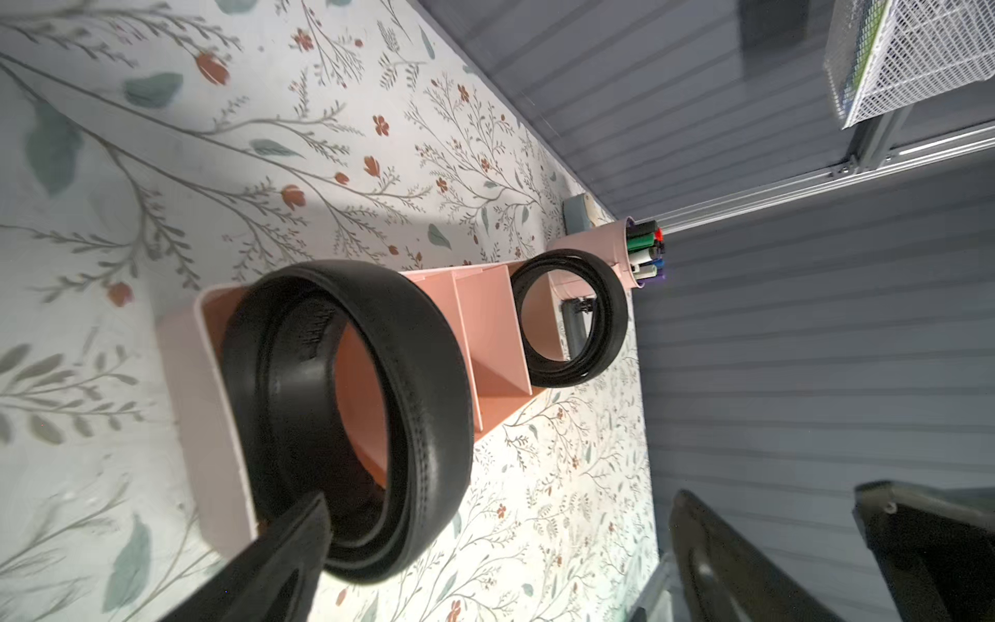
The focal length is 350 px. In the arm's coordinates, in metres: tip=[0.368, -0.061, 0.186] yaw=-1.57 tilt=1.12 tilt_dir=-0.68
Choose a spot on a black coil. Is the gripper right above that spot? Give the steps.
Black coil: pixel (420, 405)
Going straight down, the gripper lands at: (422, 496)
Offset right in the image ≈ -0.007 m
Offset up in the image ≈ 0.026 m
Image right, in the arm's axes = (cos(yaw), sin(yaw)) = (cos(-1.57), sin(-1.57)) = (0.001, -1.000)
Image up, in the arm's axes = (-sin(yaw), cos(yaw)) = (1.000, 0.001)
Move = offset right × image right + offset up × image up = -0.007 × (0.001, -1.000) + 0.026 × (1.000, 0.001) = (0.026, 0.007) m
Goal = tip + move = (0.368, -0.061) + (0.026, 0.007) = (0.394, -0.054) m
Length of the move = √(0.026² + 0.007²) = 0.027 m
Lined up (within 0.02 m)? 0.027 ≥ 0.02, so no
